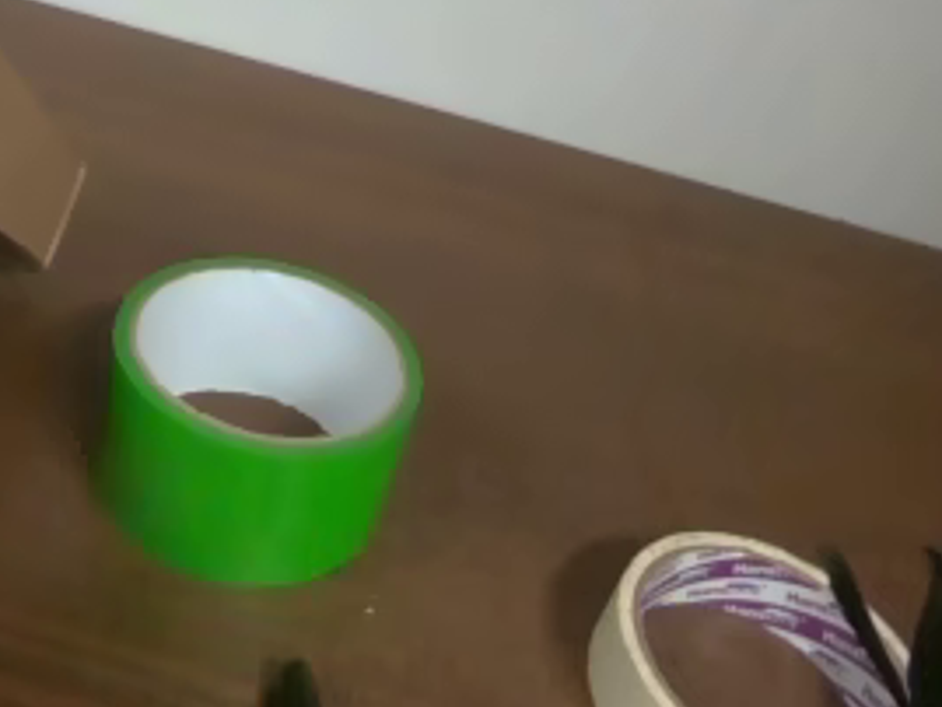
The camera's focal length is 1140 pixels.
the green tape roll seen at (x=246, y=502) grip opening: 7.8 centimetres
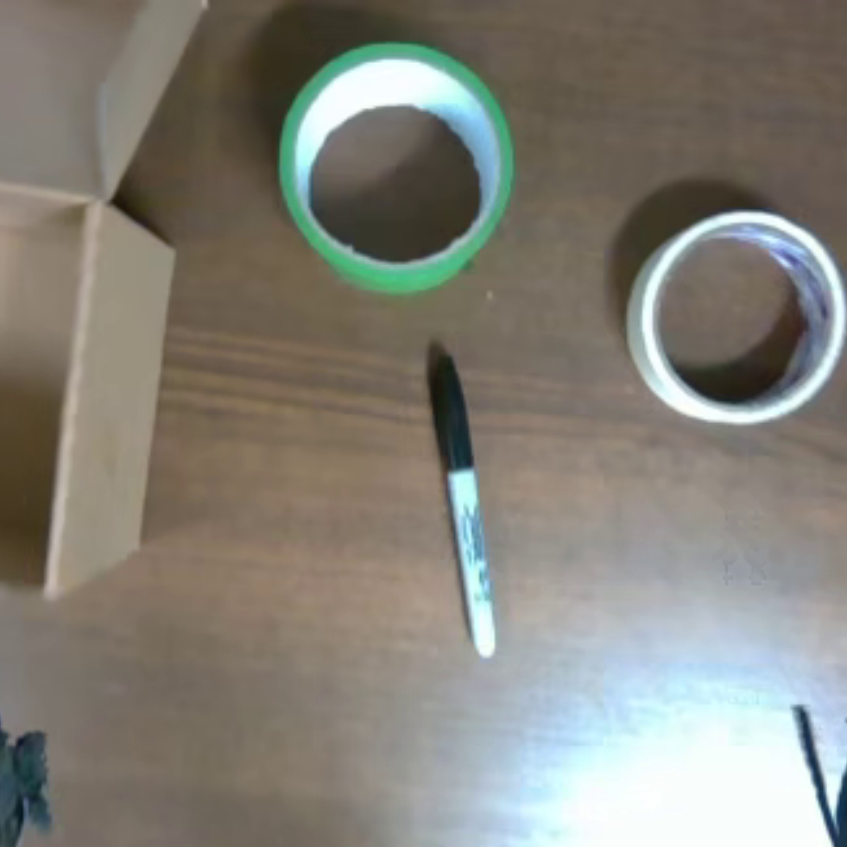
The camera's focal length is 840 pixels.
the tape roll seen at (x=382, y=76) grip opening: 8.9 centimetres
